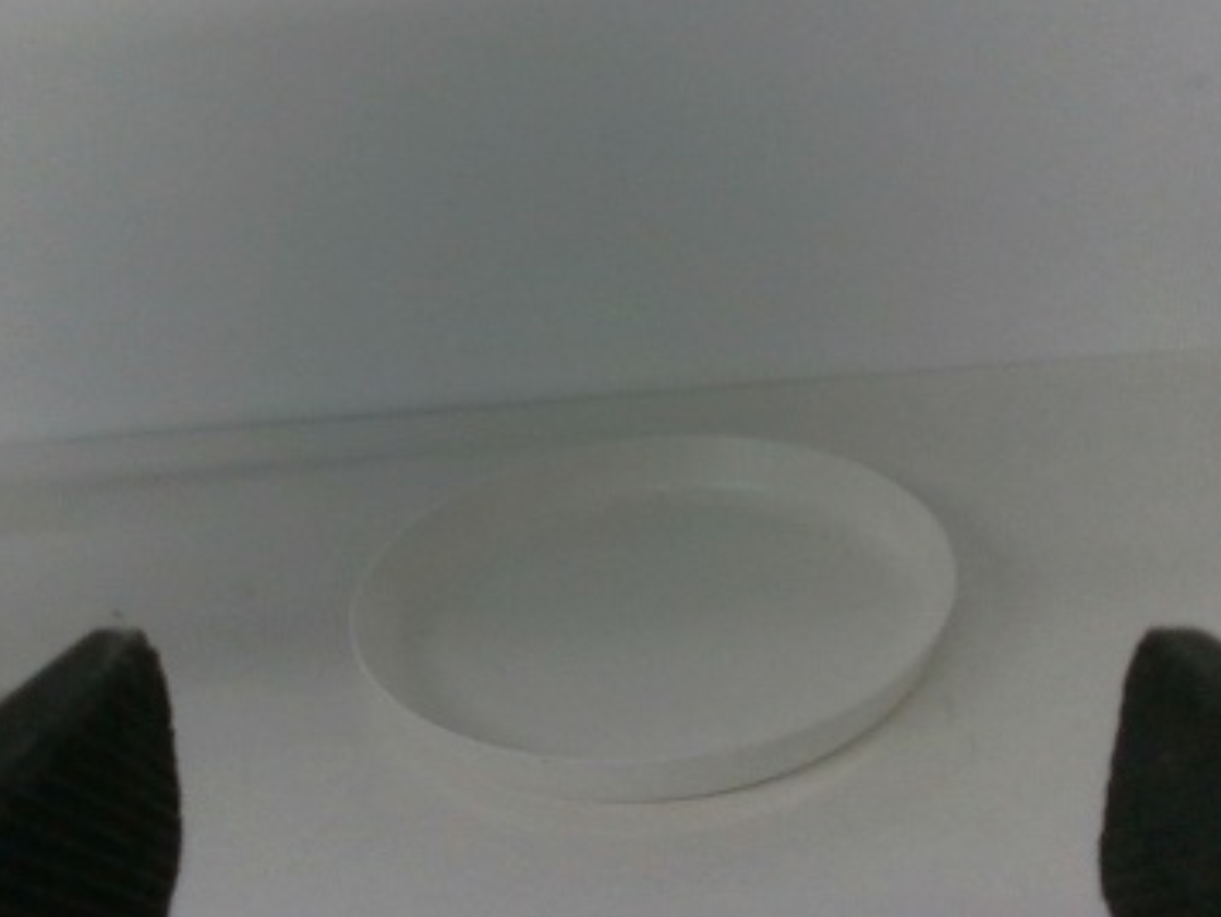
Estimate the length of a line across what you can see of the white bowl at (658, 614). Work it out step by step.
Physical size ≈ 17.8 cm
Opposite edges: (353, 619), (949, 619)
Apparent size = 949 - 353 = 596 px
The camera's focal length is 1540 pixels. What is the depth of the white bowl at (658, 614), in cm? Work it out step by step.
Distance from the camera = focal length · physical size / apparent size = 1540 · 17.8 / 596 = 46.0 cm
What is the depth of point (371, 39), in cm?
60.1
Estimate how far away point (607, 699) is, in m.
0.444
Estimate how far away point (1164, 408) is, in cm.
58.4
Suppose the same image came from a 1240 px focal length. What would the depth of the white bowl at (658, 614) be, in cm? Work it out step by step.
Distance from the camera = focal length · physical size / apparent size = 1240 · 17.8 / 596 = 37.0 cm
